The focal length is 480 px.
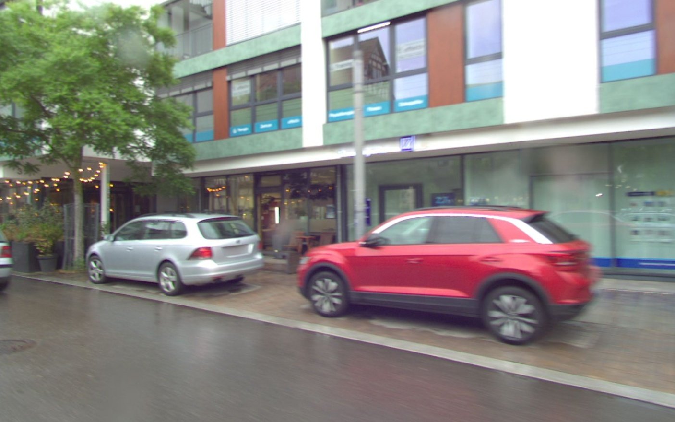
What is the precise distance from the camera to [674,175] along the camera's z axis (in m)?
10.3

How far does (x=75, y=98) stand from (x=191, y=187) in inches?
161

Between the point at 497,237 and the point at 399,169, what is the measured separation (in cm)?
1015

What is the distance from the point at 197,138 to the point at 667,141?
44.4 ft

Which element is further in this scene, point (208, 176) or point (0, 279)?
point (208, 176)

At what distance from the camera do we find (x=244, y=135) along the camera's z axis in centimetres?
1525

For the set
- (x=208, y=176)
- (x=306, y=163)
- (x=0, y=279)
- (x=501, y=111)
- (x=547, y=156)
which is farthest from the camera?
(x=208, y=176)

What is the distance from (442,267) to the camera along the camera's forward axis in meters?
5.91

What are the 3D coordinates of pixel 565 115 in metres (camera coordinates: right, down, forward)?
(4.63, -1.88, 9.76)

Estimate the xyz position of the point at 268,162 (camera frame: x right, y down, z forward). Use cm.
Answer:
(-213, -144, 1466)

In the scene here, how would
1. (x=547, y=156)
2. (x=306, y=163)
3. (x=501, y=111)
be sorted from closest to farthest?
(x=501, y=111), (x=547, y=156), (x=306, y=163)

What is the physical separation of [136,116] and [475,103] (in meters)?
8.16

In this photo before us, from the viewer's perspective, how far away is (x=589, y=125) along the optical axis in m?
9.77

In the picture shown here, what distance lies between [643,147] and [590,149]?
1020 millimetres

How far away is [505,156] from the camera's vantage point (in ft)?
41.5

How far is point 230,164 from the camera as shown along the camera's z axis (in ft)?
51.2

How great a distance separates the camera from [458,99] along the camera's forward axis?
1118 cm

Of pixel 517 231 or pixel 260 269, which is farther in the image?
pixel 260 269

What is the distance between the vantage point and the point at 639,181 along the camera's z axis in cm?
1056

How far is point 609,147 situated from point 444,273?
711 centimetres

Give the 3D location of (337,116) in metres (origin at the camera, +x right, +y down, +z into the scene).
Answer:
(-0.02, -2.56, 13.24)

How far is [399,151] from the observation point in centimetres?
1211

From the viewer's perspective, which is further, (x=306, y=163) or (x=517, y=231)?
(x=306, y=163)
